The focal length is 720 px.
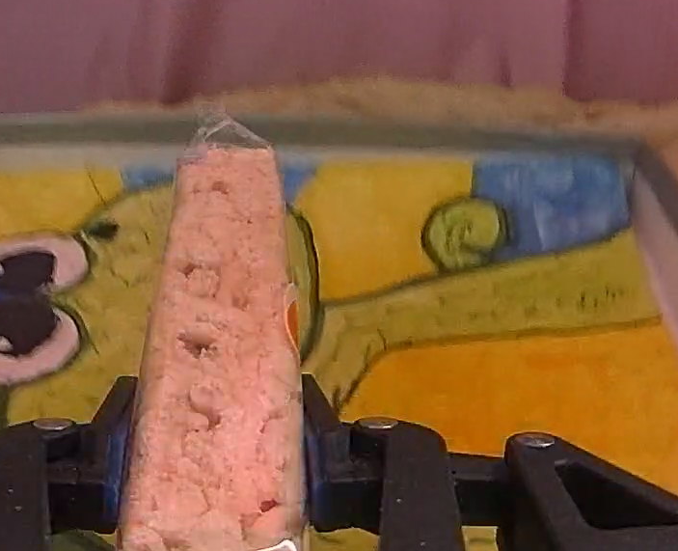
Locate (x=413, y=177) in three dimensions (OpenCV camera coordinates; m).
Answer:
(0.031, -0.040, 0.299)

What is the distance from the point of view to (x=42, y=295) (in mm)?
256

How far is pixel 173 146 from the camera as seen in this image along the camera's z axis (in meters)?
0.313

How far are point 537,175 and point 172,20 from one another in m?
0.244

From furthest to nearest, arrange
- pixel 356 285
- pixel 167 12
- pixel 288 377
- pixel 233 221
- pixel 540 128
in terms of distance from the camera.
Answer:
1. pixel 167 12
2. pixel 540 128
3. pixel 356 285
4. pixel 233 221
5. pixel 288 377

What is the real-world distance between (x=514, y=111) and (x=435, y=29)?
66mm

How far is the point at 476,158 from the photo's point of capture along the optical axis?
0.302 metres

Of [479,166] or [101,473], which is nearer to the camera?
[101,473]

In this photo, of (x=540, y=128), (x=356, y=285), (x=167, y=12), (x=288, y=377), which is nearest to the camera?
(x=288, y=377)

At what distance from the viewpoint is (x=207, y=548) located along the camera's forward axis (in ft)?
0.298

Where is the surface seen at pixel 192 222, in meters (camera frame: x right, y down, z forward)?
(-0.031, -0.011, 0.149)

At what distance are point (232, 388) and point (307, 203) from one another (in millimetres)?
184

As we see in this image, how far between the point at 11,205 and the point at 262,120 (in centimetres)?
12.0

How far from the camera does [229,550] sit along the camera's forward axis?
0.300 ft

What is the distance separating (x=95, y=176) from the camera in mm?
313

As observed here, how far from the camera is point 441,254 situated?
271mm

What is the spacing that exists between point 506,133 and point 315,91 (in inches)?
6.38

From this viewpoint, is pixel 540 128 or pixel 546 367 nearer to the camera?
pixel 546 367

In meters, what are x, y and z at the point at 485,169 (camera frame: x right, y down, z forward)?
(0.063, -0.044, 0.299)

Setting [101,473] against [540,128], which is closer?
[101,473]

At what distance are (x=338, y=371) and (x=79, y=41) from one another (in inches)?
12.18

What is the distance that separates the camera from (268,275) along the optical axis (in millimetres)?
138

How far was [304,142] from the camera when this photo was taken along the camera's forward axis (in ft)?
1.017
